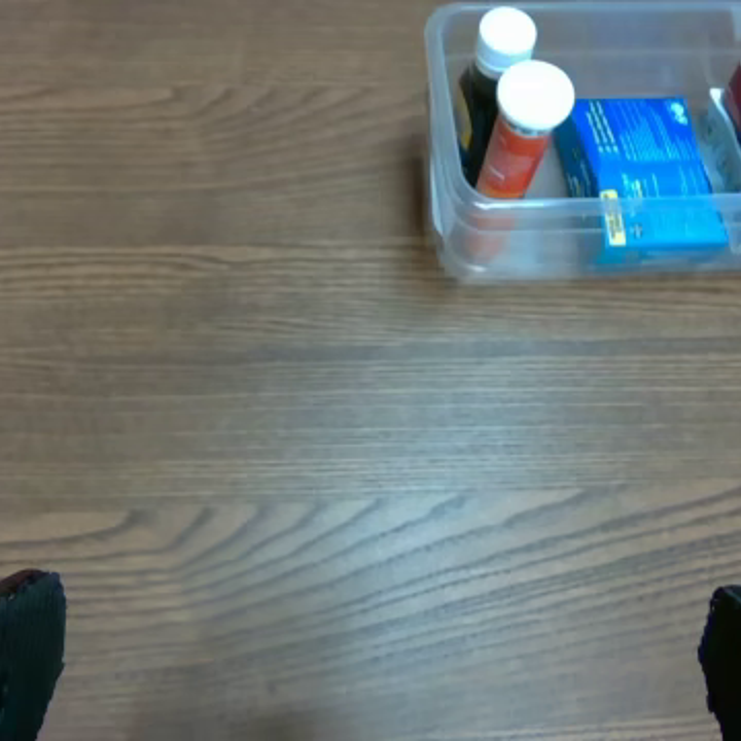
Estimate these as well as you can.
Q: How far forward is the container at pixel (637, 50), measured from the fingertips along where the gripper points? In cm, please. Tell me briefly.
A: About 37.5 cm.
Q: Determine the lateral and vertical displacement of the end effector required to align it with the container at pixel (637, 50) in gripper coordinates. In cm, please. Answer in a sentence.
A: You'd move 15.4 cm right and 7.1 cm up.
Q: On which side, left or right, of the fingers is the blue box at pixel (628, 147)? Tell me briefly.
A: Hmm, right.
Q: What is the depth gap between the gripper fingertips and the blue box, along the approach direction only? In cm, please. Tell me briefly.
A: 36.5 cm ahead.
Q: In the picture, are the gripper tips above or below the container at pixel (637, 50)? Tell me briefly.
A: The gripper tips appear below the container at pixel (637, 50) in the picture.
